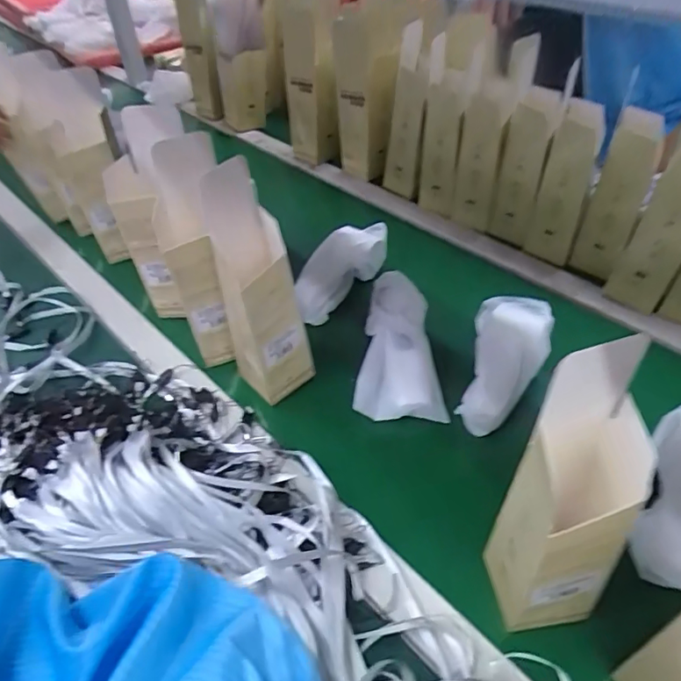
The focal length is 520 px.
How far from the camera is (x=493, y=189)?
29.44 inches

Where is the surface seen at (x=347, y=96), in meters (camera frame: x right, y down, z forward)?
(0.013, -0.419, 0.900)

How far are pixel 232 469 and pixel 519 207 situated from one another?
52.2 centimetres

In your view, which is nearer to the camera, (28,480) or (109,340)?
(28,480)

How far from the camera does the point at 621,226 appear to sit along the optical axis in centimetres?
66.8

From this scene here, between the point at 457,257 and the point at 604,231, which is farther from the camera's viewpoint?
the point at 457,257

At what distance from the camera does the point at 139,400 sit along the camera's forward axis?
56.9 centimetres

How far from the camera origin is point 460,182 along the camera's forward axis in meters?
0.806

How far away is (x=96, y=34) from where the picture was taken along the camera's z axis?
1841 mm

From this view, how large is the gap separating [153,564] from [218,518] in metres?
0.079

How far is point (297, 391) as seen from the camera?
1.920 feet

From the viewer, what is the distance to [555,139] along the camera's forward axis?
2.173 feet

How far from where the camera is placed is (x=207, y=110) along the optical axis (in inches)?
53.10

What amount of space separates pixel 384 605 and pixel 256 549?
0.355ft

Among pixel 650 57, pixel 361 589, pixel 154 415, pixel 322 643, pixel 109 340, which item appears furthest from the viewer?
pixel 650 57

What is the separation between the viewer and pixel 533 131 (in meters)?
0.721

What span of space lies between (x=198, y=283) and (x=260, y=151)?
0.640 meters

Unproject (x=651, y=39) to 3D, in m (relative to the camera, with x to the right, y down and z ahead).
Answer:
(0.477, -0.461, 0.804)

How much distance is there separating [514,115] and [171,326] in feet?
1.883

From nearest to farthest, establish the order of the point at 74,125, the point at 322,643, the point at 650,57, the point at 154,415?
the point at 322,643 < the point at 154,415 < the point at 74,125 < the point at 650,57

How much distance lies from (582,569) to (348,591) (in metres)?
0.177

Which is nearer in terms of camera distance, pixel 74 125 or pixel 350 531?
pixel 350 531

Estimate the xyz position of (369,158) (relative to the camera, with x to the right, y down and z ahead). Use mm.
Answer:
(52, -332, 955)
